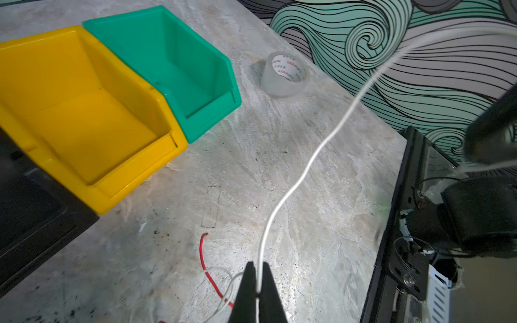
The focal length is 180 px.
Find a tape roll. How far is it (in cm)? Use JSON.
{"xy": [284, 80], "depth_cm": 35.0}
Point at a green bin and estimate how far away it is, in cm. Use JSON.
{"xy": [184, 66], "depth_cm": 32.8}
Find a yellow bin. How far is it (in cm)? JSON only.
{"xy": [92, 123], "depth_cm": 24.9}
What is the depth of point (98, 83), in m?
0.269
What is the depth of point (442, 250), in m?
0.274
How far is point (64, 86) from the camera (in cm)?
23.8
